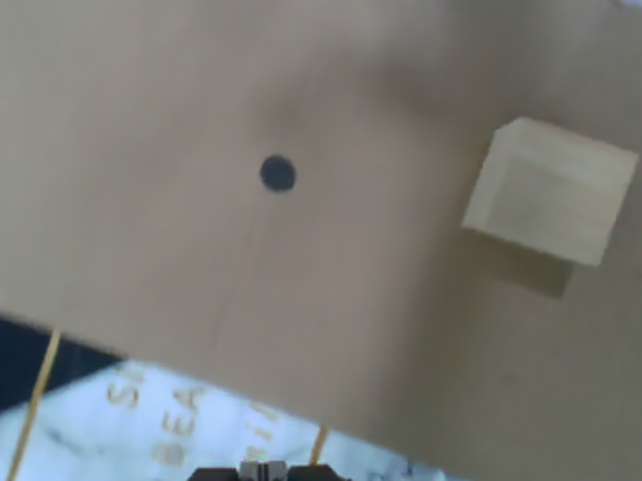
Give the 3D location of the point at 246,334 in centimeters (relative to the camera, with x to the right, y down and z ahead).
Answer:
(-4.4, 5.5, 48.8)

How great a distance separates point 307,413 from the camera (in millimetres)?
492

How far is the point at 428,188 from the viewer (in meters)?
0.49

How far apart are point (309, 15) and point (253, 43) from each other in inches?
1.40

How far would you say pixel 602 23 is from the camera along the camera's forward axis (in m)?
0.49

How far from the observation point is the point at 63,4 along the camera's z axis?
0.48 m

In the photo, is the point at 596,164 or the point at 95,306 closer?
the point at 596,164

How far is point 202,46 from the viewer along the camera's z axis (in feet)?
1.57

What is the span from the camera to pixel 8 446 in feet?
1.60

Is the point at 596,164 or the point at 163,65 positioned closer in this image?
the point at 596,164

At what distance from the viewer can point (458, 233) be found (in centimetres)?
48.7

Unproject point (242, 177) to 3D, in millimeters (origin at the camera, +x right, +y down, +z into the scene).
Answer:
(-46, -37, 483)

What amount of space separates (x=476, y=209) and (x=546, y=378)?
0.369ft

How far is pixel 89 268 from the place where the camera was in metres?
0.48

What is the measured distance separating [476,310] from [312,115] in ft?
0.49

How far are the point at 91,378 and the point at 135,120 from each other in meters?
0.15

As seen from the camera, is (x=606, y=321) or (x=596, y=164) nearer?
(x=596, y=164)

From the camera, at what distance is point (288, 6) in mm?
480

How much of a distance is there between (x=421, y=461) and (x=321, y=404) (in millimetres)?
68

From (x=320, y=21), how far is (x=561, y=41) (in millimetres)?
138

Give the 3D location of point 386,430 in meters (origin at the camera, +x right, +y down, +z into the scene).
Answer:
(0.038, 0.112, 0.493)
